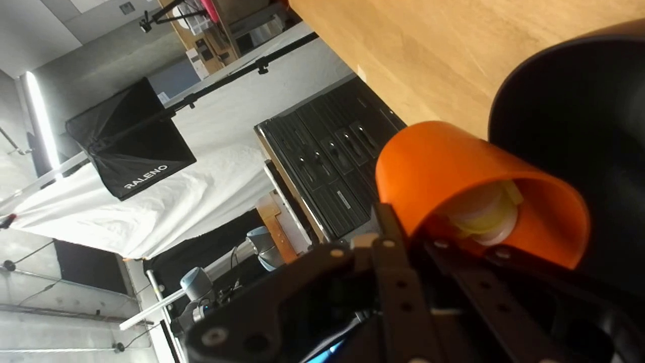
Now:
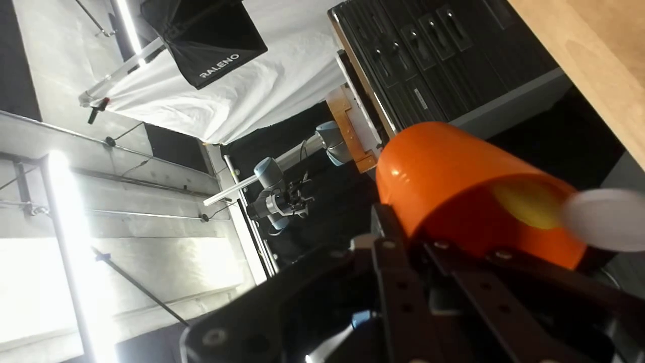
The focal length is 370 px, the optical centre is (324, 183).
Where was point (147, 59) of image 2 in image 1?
[65, 174]
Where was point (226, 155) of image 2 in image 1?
[149, 270]
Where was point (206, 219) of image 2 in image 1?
[122, 348]
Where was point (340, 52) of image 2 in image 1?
[267, 161]
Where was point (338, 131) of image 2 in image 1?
[269, 236]
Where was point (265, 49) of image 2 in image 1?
[194, 160]
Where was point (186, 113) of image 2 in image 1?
[105, 227]
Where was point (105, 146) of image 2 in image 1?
[2, 272]
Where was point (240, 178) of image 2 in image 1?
[164, 295]
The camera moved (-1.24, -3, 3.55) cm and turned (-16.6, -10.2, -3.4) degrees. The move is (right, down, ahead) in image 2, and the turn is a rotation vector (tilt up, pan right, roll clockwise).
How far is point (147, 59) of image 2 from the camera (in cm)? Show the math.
Same point in image 1: (65, 174)
Lens distortion: small
With the camera's turn undone = (65, 174) rotated by (16.6, 10.2, 3.4) degrees = (147, 56)
Shift in y = 56 - 59 = -3 px, too small to triangulate
Depth ≈ 179.2 cm
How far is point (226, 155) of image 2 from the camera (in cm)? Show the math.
Same point in image 1: (149, 270)
Lens distortion: small
With the camera's turn undone = (149, 270) rotated by (16.6, 10.2, 3.4) degrees = (226, 151)
Shift in y = 151 - 155 = -4 px, too small to triangulate
Depth ≈ 297.3 cm
